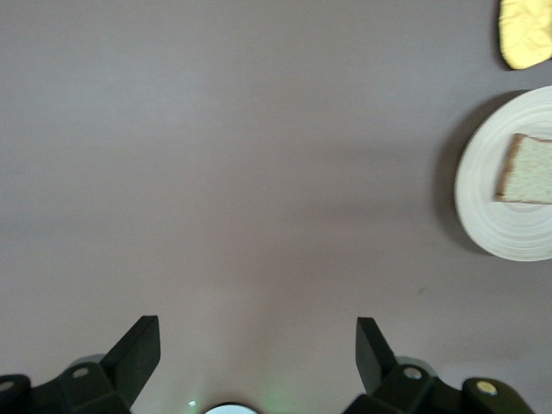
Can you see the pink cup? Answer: no
How far away from the viewer does the plate sit? Measure in mm. Reply in plain English. Answer: The camera sees the plate at a depth of 599 mm.
